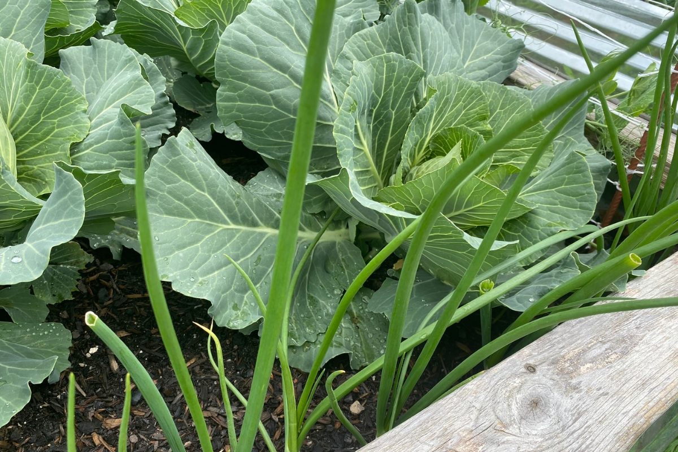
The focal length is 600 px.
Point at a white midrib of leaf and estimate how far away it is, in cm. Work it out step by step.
Position in the image: (274, 231)
Edges: (173, 217), (347, 238)
Apparent size = sqrt((347 - 173)^2 + (238 - 217)^2) = 175 px
Actual size: about 24.2 cm
Distance = focal length * actual size / apparent size = 600 * 24.2 / 175 = 83.0 cm
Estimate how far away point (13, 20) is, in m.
0.793
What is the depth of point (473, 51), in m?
0.906
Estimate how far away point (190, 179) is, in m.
0.699
